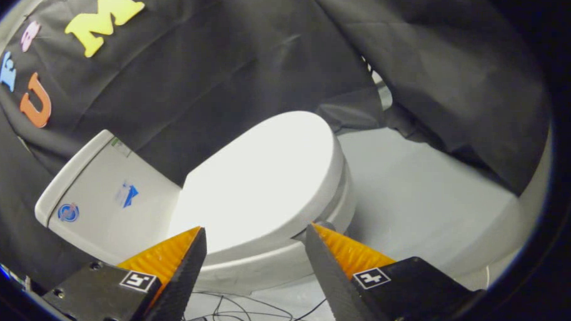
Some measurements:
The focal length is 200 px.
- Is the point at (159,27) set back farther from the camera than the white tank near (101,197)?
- yes
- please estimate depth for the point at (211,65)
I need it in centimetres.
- Depth: 83.2cm.
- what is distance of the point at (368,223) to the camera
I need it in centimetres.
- The point at (368,223) sits about 65.2cm away.
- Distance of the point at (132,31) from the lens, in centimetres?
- About 52.2cm from the camera.
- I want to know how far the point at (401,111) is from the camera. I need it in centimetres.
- Roughly 94.6cm from the viewpoint.
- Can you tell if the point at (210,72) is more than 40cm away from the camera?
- yes
